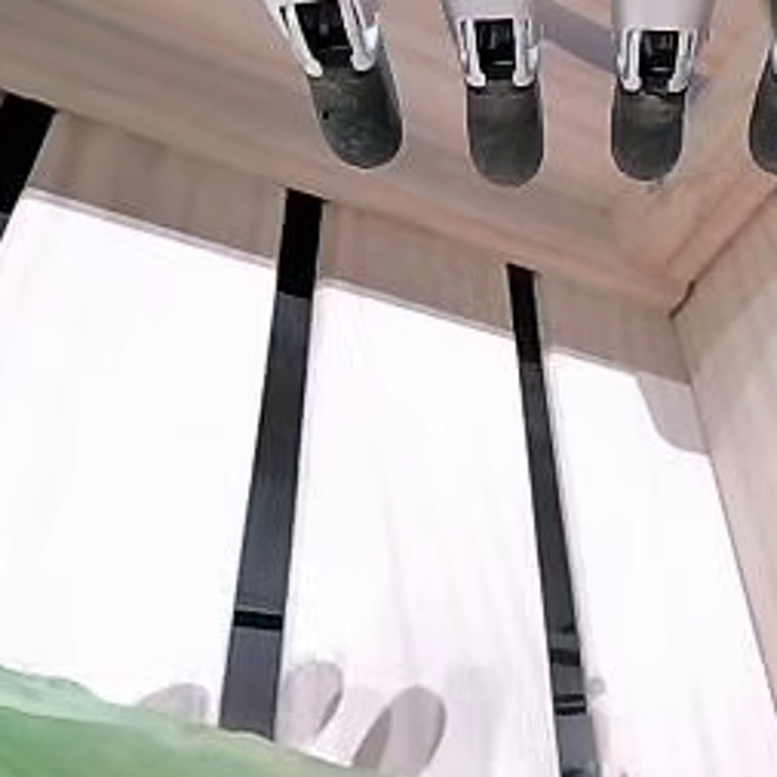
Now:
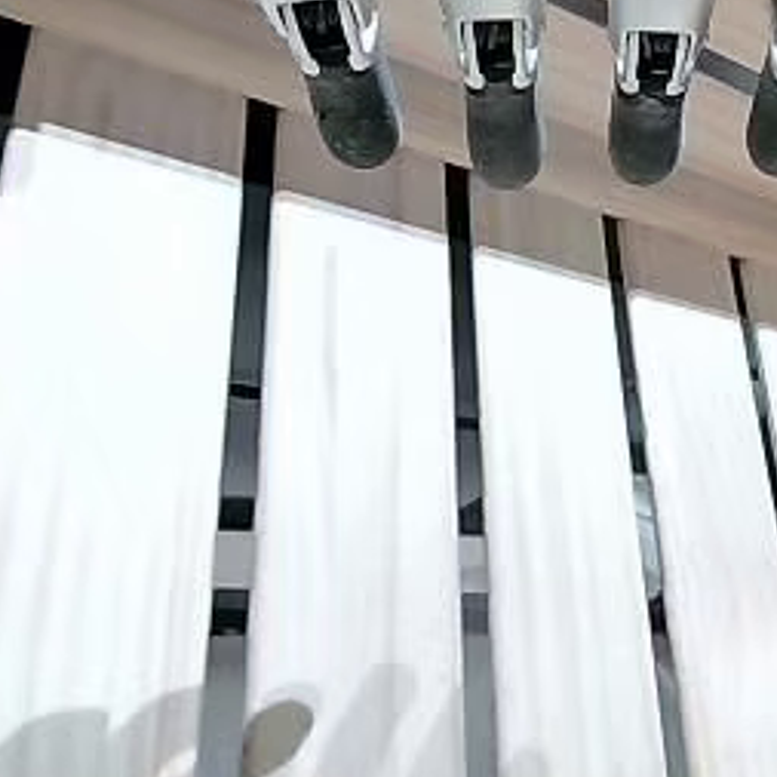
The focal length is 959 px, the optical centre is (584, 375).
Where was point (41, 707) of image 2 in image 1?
out of view
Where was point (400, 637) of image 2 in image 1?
out of view
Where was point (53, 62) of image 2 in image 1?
out of view
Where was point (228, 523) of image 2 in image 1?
out of view
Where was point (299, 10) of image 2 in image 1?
on the gripper
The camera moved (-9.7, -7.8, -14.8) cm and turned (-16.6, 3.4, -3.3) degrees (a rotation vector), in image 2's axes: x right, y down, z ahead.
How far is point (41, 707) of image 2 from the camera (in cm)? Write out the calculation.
Same point in image 1: out of view, so can't triangulate
Depth ≈ 23.8 cm
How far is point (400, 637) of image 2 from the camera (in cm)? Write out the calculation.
Same point in image 1: out of view, so can't triangulate
Depth ≈ 30.7 cm
